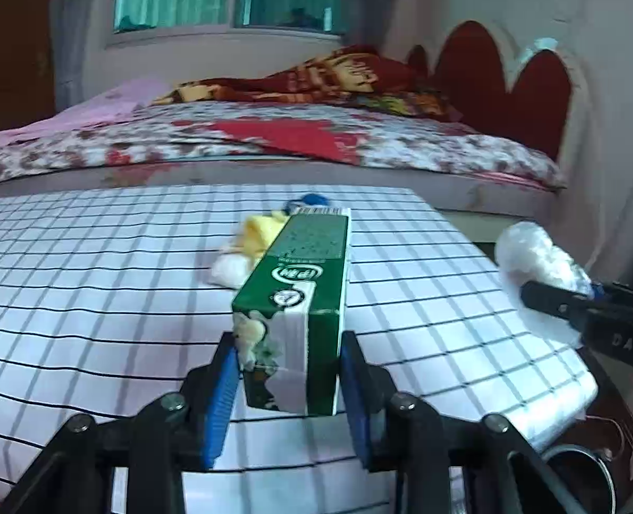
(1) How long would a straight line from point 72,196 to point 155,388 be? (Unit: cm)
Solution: 48.9
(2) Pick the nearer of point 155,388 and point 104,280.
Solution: point 155,388
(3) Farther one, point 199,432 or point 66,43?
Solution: point 66,43
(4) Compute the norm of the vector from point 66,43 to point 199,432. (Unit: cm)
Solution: 227.0
